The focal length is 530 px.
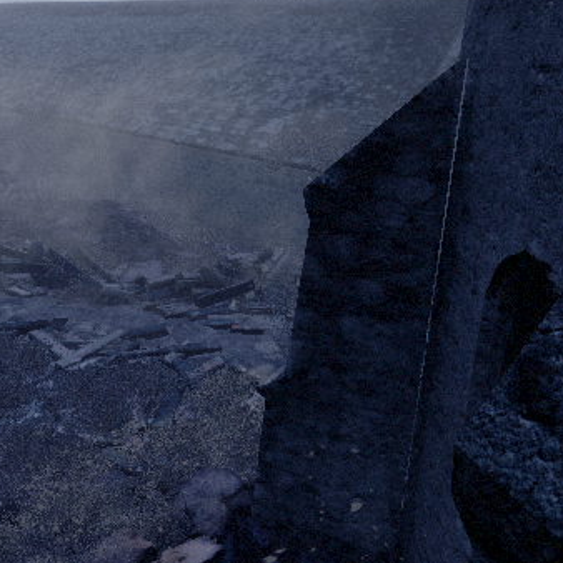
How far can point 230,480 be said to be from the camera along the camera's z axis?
6.51 metres

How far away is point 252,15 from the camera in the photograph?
72.6 feet

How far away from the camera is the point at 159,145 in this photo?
19.3m

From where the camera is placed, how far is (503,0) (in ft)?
10.7

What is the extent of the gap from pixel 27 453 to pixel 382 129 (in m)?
5.86

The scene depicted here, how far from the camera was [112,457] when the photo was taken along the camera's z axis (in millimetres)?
7214

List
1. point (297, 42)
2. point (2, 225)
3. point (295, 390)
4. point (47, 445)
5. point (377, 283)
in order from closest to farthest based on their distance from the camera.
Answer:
1. point (377, 283)
2. point (295, 390)
3. point (47, 445)
4. point (2, 225)
5. point (297, 42)

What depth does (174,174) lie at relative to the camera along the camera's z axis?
1907 centimetres

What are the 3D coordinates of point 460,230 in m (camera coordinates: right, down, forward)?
(1.37, -0.40, 3.97)

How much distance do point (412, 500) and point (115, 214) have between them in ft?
45.3

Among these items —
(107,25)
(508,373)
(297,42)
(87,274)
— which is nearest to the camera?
(508,373)

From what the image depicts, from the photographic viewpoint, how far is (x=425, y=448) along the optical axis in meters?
4.64

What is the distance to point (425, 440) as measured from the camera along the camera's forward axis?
4.65m

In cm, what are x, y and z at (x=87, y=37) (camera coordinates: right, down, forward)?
(-1041, -1317, 2759)

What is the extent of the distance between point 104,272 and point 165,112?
30.5 ft

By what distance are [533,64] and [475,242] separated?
4.21 ft

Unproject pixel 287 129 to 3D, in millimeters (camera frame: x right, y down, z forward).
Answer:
(204, -4916, 16480)

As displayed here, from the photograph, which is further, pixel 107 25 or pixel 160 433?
pixel 107 25

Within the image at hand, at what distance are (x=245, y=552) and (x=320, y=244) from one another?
2.93m

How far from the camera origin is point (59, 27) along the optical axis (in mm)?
30012

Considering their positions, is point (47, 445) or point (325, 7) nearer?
point (47, 445)

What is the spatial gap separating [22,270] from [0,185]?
9943mm

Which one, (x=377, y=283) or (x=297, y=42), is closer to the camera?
(x=377, y=283)
